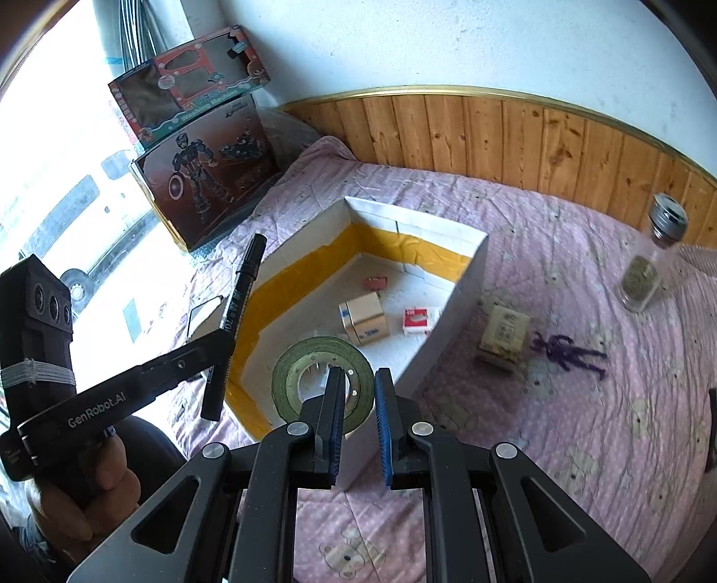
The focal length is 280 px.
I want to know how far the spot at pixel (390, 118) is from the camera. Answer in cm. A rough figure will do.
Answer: ~58 centimeters
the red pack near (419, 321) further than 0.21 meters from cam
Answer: yes
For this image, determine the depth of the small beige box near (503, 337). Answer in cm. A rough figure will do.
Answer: ~29 centimeters
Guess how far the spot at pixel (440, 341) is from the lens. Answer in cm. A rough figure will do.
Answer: ~25 centimeters
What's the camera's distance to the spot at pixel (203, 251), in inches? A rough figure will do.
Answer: ~26 inches
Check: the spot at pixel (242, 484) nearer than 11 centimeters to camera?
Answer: yes
